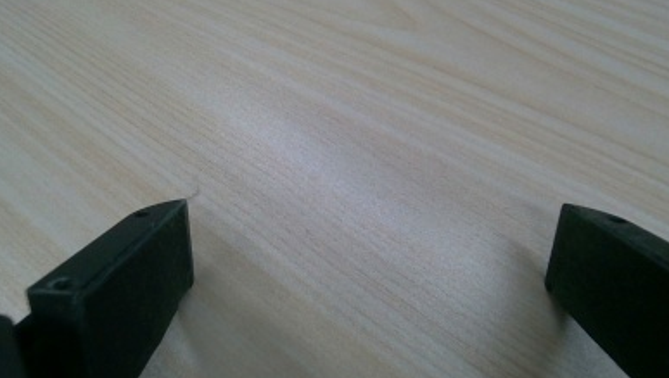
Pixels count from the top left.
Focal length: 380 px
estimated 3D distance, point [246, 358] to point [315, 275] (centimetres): 2.6
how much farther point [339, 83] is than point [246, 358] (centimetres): 3.8
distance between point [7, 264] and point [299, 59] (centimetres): 10.5
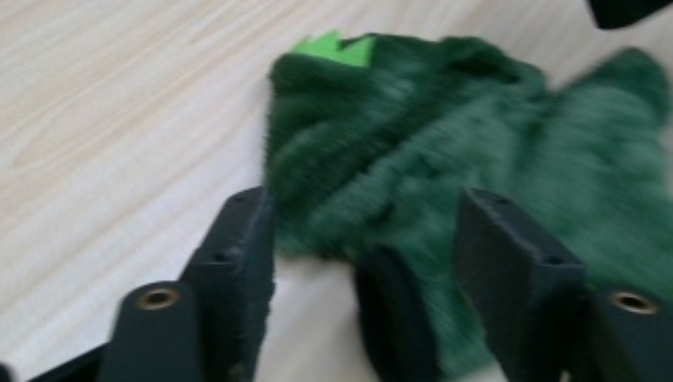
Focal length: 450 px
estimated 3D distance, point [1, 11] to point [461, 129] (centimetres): 23.6
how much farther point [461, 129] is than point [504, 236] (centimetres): 8.8
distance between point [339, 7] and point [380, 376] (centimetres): 19.7
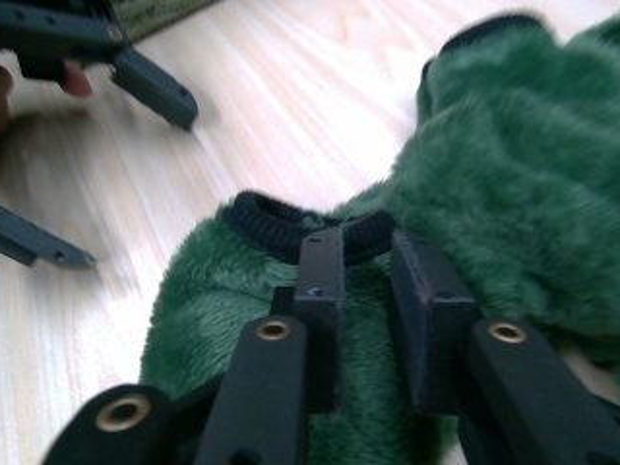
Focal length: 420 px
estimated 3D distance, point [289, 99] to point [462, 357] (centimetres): 16.7
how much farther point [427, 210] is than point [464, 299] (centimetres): 3.4
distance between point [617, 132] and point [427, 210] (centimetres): 6.0
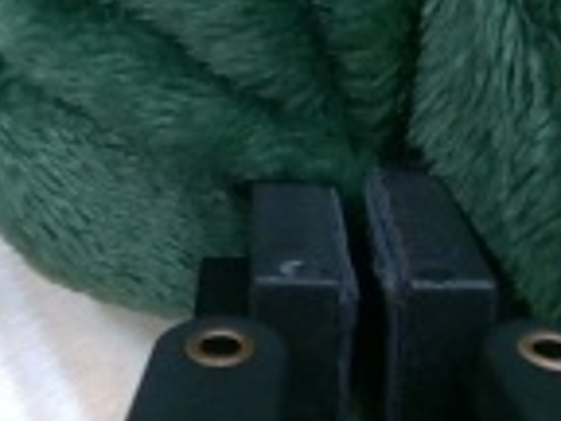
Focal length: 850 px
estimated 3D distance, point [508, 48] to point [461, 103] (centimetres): 0.9
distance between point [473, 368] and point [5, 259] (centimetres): 7.6
